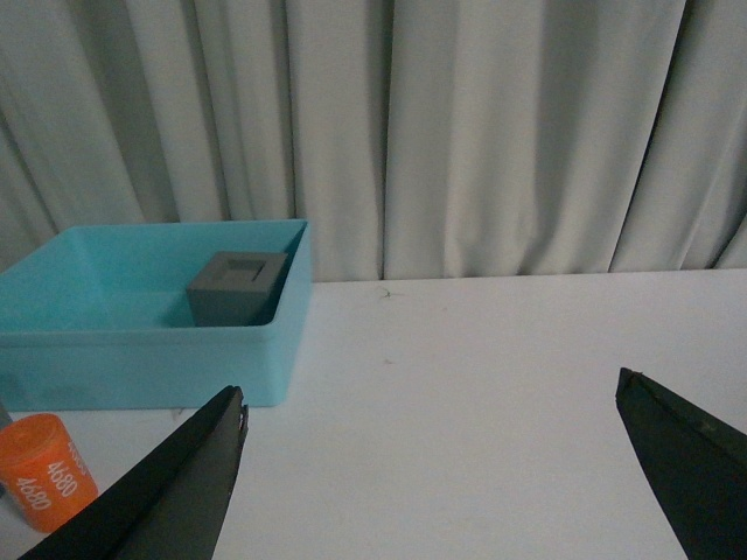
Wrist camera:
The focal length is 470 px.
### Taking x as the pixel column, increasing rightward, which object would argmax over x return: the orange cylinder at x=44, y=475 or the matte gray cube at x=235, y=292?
the matte gray cube

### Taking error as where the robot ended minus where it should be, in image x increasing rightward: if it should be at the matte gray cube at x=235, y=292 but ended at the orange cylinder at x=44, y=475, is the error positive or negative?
negative

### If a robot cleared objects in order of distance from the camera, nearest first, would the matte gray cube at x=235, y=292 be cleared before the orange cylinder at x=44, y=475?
no

